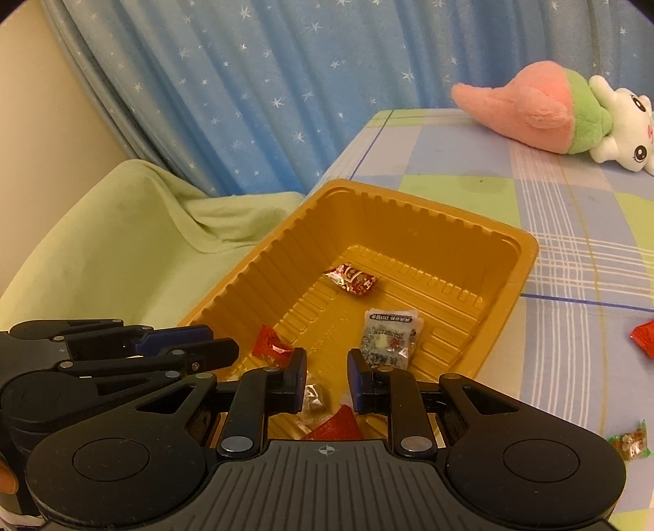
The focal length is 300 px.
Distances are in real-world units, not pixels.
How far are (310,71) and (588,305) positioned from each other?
2.356ft

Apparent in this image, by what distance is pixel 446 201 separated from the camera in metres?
0.330

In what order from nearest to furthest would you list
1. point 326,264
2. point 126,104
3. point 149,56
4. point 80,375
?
point 80,375 → point 326,264 → point 149,56 → point 126,104

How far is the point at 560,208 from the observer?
0.863 ft

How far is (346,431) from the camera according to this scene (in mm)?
182

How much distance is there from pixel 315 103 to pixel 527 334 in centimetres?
71.1

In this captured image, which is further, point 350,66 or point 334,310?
point 350,66

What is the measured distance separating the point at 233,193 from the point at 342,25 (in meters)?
0.731

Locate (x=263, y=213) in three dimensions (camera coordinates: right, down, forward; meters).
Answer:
(-0.177, -0.199, 0.844)

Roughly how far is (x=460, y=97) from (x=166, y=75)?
36.03 inches

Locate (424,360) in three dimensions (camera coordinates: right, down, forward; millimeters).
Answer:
(77, 61, 227)

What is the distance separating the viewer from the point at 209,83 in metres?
0.729

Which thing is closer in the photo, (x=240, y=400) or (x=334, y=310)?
(x=240, y=400)

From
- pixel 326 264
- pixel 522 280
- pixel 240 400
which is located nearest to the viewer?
pixel 240 400

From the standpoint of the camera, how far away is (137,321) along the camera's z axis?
93.8cm

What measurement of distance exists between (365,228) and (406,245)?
0.050m

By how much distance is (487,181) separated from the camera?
328 mm

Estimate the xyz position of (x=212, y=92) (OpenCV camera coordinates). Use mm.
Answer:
(-345, -580, 755)

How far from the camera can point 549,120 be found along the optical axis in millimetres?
252

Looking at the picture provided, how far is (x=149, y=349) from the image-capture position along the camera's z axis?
6.57 inches

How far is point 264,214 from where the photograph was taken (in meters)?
0.847

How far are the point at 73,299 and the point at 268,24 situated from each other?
0.944 meters

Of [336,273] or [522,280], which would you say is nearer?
[522,280]
